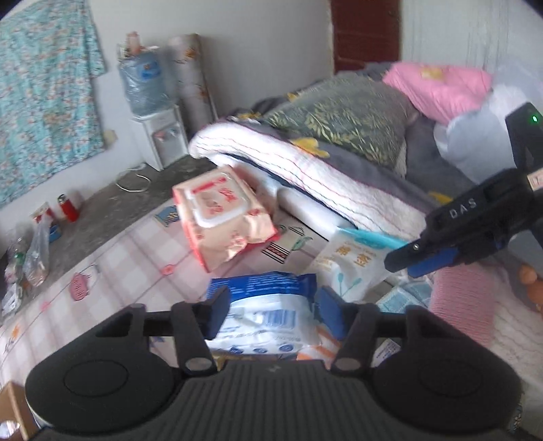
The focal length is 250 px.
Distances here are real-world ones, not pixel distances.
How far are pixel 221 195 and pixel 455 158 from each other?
1.389 ft

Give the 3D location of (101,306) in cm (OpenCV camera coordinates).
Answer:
(-26.3, 11.1, 30.5)

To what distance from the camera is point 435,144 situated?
1.524 feet

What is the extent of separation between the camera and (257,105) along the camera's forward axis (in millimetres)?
585

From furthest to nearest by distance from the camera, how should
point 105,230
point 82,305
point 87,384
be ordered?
1. point 105,230
2. point 82,305
3. point 87,384

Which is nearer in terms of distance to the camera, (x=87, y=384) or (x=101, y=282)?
(x=87, y=384)

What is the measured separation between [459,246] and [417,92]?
53.9cm

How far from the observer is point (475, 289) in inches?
8.37

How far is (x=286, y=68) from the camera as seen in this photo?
1.95m

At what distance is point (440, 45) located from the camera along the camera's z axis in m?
1.43

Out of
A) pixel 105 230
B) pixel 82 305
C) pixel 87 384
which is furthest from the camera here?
pixel 105 230

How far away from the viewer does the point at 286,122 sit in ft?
1.45

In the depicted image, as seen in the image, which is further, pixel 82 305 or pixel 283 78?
pixel 283 78

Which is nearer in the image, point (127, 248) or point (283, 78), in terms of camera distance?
point (127, 248)

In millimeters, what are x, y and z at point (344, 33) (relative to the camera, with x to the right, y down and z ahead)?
(717, -2078, 1965)

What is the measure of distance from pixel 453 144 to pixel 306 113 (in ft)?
0.93

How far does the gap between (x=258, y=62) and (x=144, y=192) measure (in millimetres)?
1369

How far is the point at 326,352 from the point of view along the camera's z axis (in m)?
0.23

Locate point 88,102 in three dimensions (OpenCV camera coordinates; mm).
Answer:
(-1089, -755, 1016)

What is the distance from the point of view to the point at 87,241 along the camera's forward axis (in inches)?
42.90

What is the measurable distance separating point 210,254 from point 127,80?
1.34 m

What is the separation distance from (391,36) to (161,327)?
2.74 metres

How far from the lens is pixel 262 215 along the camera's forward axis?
330mm
